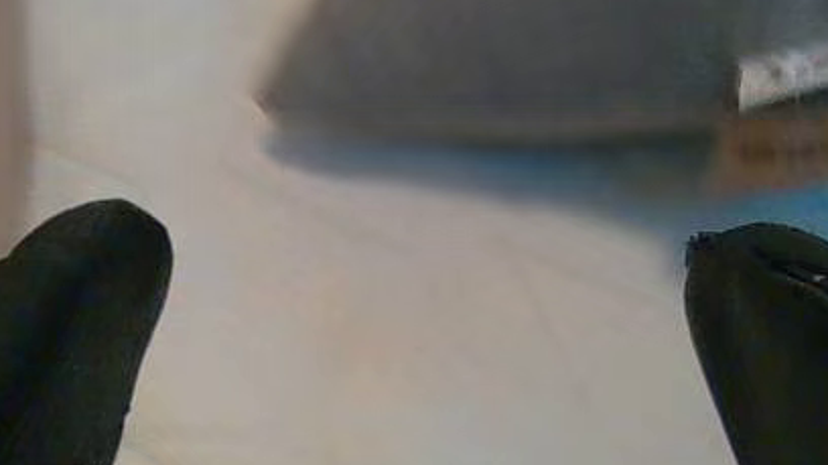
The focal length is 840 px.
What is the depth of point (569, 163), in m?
0.317
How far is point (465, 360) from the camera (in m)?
0.281
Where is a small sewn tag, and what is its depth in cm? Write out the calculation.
Pixel: (796, 72)
Edges: (791, 46), (803, 96)
Apparent span = √((803 − 791)² + (96 − 46)²) = 51 px
True span ≈ 1.4 cm
Depth = focal length × true span / apparent span = 840 × 1.4 / 51 = 23.1 cm
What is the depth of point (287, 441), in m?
0.275
